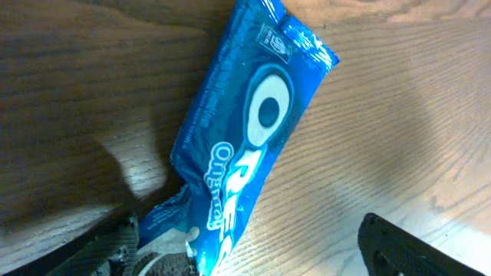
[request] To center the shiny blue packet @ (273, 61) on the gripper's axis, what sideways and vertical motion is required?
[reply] In gripper coordinates, pointing the fingers straight at the shiny blue packet @ (273, 61) calls for a shift of 11 mm right and 57 mm up.
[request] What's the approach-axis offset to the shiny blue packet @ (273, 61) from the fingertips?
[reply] Approximately 29 mm.
